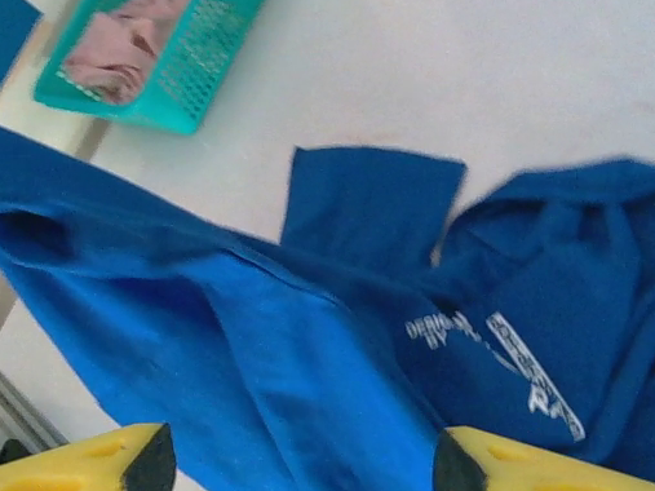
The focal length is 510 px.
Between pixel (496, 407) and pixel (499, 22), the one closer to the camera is pixel (496, 407).
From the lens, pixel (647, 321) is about 0.305 metres away.
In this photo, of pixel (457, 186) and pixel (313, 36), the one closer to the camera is pixel (457, 186).
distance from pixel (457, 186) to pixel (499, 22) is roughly 0.165 metres
